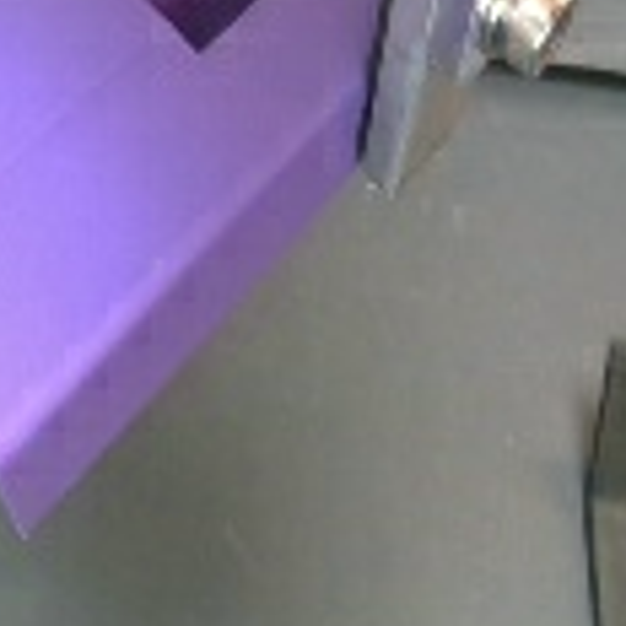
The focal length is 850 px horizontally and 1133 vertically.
[INFO] pixel (385, 294) or pixel (99, 569) in front: Pixel (99, 569)
[INFO] pixel (99, 569) to pixel (590, 164) straight line: 0.232 meters
[INFO] pixel (375, 439) observed depth: 0.306 meters
[INFO] pixel (590, 164) camera distance: 0.364 meters
[INFO] camera-to-pixel (364, 342) distance: 0.321 meters
[INFO] dist pixel (375, 439) to pixel (261, 331): 0.051 meters
